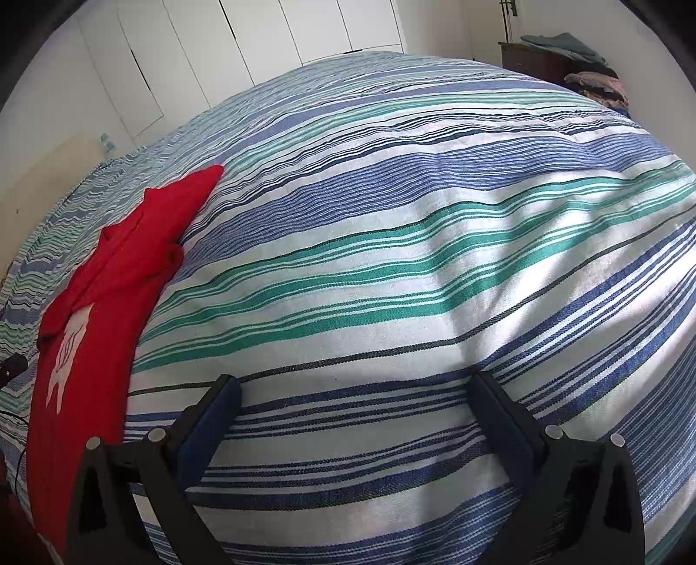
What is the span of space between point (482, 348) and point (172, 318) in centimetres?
15.5

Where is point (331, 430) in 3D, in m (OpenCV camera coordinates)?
(-0.007, 0.046, 0.083)

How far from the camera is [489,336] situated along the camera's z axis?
86mm

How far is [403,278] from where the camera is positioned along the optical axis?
0.357 feet

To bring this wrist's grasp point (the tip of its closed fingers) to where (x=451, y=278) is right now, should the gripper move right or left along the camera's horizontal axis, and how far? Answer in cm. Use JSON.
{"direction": "right", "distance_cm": 3.9}

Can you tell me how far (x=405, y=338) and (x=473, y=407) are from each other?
0.035 meters

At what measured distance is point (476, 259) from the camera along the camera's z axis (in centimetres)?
10.5

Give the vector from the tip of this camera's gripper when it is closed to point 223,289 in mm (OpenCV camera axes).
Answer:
(-69, -40, 2)

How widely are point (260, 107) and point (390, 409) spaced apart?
0.642m

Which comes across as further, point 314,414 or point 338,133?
point 338,133

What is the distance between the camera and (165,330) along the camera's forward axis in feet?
0.412

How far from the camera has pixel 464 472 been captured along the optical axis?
6.4 centimetres

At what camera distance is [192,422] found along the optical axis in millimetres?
68

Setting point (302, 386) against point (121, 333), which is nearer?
point (302, 386)

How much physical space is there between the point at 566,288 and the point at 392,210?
0.094 m

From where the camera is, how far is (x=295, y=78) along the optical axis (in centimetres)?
71.4

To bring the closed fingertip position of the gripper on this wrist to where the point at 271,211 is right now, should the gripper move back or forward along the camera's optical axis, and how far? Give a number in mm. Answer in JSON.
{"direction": "forward", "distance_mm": 36}

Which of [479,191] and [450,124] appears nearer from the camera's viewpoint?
[479,191]

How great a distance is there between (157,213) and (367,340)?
31.3 cm

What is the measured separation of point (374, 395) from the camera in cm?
8.6

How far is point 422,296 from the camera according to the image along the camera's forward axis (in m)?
0.102

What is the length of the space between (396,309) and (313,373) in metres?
0.039

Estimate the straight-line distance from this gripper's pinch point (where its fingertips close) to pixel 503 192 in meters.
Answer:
0.131

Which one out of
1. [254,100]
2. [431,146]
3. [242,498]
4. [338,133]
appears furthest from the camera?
[254,100]

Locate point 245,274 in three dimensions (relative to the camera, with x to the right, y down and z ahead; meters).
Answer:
(-0.056, -0.011, 0.133)

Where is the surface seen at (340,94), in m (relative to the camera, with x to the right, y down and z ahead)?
(-0.017, -0.312, 0.330)

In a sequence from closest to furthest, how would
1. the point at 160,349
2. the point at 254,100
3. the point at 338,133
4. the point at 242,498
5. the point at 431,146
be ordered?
the point at 242,498 < the point at 160,349 < the point at 431,146 < the point at 338,133 < the point at 254,100
